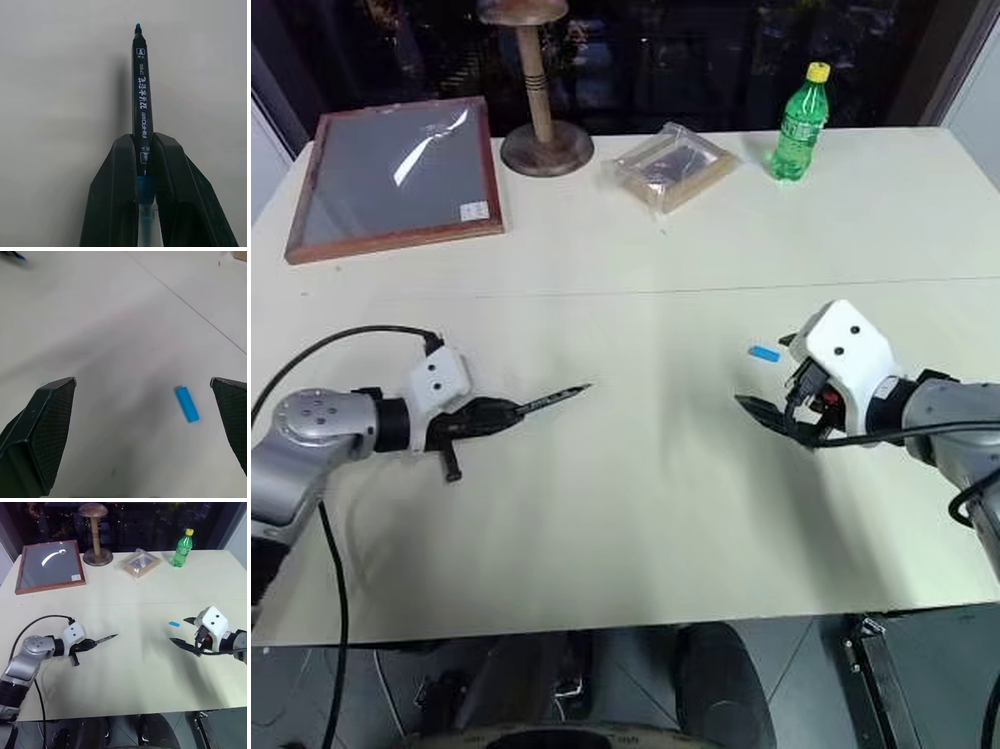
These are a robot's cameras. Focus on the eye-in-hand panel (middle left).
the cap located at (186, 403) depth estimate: 18 cm.
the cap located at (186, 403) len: 4 cm.
